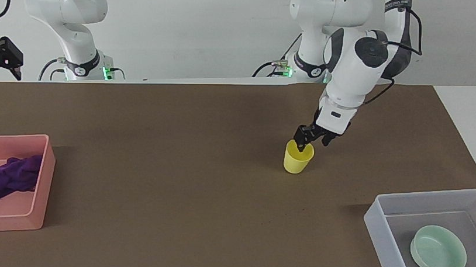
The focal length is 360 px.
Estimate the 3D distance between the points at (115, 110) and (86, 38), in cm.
27.1
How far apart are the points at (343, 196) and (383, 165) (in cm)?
18.0
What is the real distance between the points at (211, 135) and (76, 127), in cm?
42.4
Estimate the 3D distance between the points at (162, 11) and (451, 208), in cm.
138.1
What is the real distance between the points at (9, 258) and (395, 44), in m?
1.021
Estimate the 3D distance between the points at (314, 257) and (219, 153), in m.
0.387
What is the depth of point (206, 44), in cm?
185.7
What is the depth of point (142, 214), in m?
0.953
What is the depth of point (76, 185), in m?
1.005
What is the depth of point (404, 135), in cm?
113.1
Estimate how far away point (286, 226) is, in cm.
94.3
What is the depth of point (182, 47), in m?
1.867
